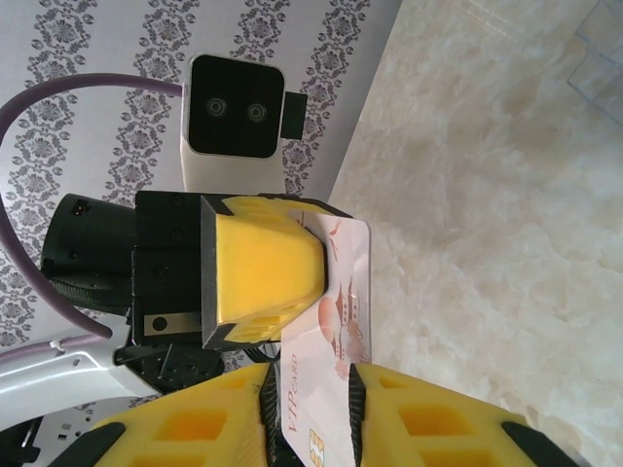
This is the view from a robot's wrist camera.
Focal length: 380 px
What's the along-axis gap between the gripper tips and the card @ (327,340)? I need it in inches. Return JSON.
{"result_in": 0.7}
